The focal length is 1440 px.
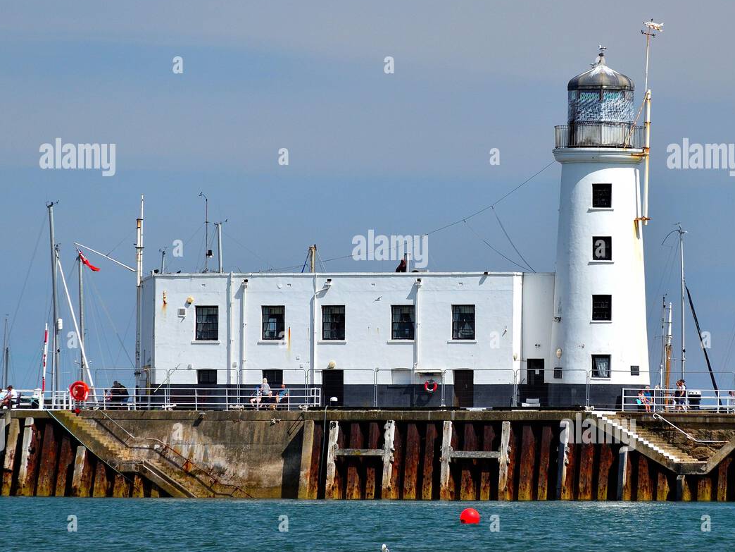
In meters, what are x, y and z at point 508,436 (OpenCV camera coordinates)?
(4.41, 4.99, 44.98)

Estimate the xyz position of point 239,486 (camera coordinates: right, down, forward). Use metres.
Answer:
(-4.09, 6.74, 46.20)

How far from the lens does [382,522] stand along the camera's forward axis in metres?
39.4

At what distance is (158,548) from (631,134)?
24.0m

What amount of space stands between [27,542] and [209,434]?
11158 mm

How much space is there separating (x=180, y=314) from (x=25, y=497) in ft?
29.2

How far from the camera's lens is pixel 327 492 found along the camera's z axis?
4540 centimetres

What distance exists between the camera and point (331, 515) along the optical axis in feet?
135

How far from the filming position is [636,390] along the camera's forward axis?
48.4 m

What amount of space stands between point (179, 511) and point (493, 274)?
1419 cm

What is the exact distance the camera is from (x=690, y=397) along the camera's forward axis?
46358mm

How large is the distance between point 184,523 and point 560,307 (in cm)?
1646

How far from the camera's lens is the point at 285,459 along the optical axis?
46273mm

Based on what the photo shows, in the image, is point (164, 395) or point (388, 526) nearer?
point (388, 526)

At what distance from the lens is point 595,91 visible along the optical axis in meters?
50.1

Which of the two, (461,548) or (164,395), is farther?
(164,395)

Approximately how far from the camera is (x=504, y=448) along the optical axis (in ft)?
147

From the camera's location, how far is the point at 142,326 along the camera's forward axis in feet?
177

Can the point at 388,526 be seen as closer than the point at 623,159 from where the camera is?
Yes

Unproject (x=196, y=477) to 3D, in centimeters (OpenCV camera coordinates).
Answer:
(-548, 647, 4638)

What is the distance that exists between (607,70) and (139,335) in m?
19.9
